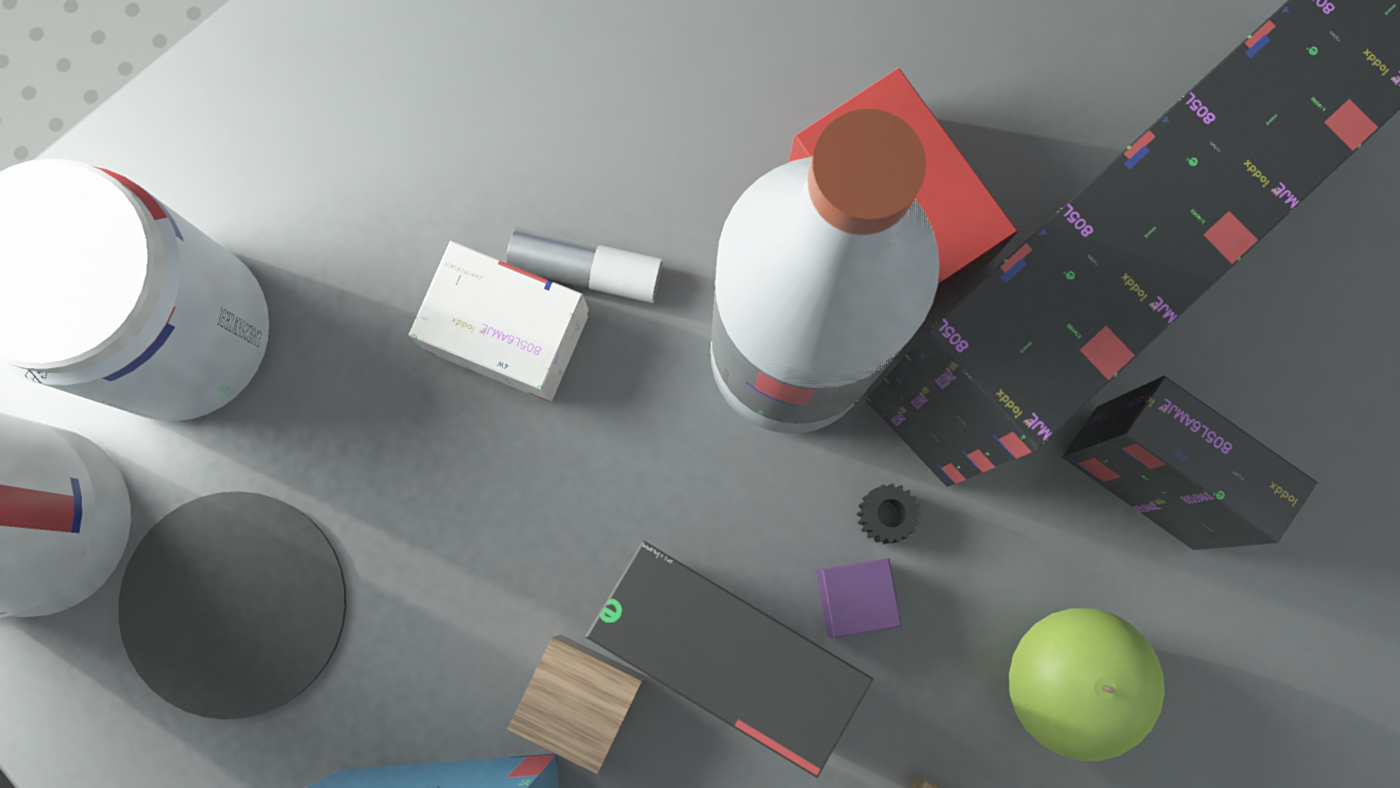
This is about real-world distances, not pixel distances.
Q: Can you estimate how far point (x=643, y=148) is from point (x=460, y=297)?
A: approximately 12.2 centimetres
Q: I'd like to know how much farther the box @ (x=500, y=321) is than the bottle @ (x=823, y=275) from where the camera is.
A: approximately 19.2 centimetres
Q: I want to know how far the gear @ (x=902, y=506) is from the box @ (x=500, y=321).
A: approximately 19.8 centimetres
Q: How far away from the viewer does the gear @ (x=902, y=506) sit?
A: approximately 64.7 centimetres
